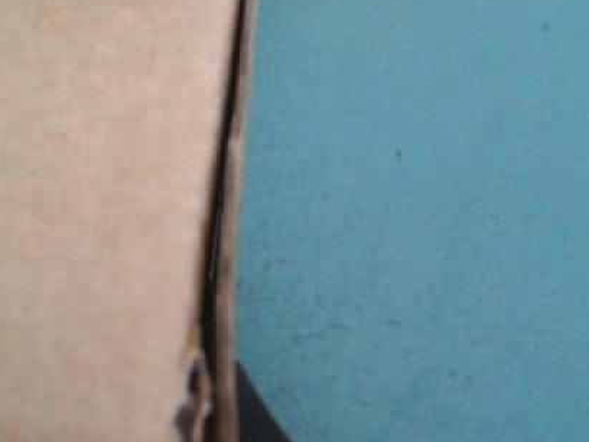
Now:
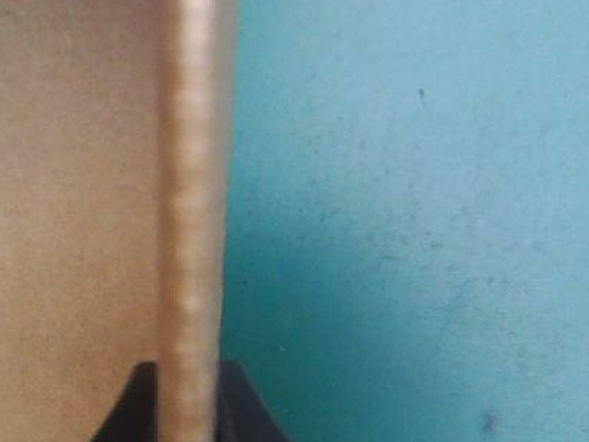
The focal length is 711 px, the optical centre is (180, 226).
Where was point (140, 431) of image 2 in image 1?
on the gripper
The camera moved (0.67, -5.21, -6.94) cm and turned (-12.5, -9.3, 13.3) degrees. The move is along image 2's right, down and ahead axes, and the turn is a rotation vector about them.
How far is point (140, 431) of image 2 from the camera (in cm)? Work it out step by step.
Same point in image 1: it moves with the camera, so can't triangulate
Depth by eye: about 9.4 cm
